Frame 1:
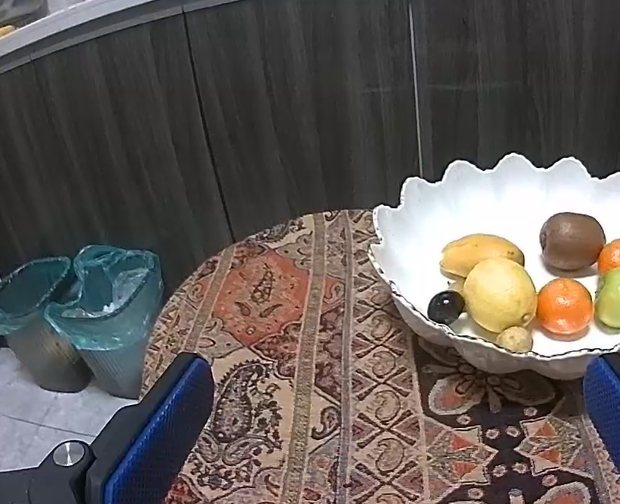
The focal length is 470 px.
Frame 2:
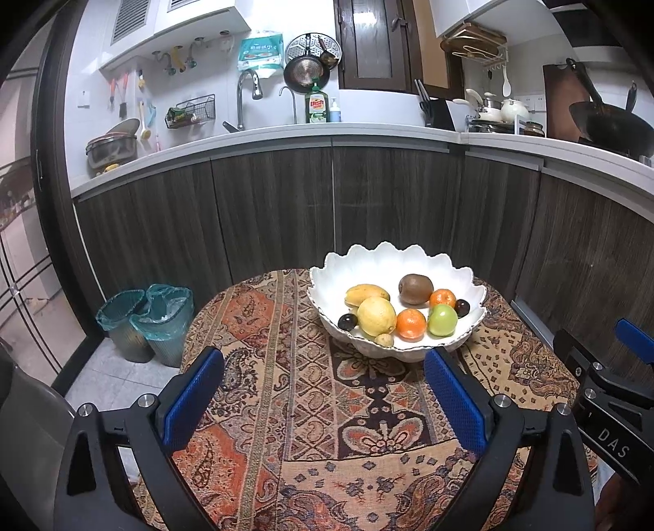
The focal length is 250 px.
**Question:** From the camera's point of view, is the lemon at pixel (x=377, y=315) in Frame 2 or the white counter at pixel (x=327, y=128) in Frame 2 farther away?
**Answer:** In terms of distance to the camera, between the white counter at pixel (x=327, y=128) in Frame 2 and the lemon at pixel (x=377, y=315) in Frame 2 the larger belongs to the white counter.

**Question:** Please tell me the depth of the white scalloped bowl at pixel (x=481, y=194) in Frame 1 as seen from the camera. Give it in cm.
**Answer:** The camera is separated from the white scalloped bowl at pixel (x=481, y=194) in Frame 1 by 45.9cm.

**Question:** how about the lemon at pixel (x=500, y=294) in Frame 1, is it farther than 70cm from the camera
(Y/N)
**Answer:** N

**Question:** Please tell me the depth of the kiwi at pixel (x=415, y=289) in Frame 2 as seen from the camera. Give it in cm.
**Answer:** As far as I can tell, the kiwi at pixel (x=415, y=289) in Frame 2 is 39.1cm from the camera.

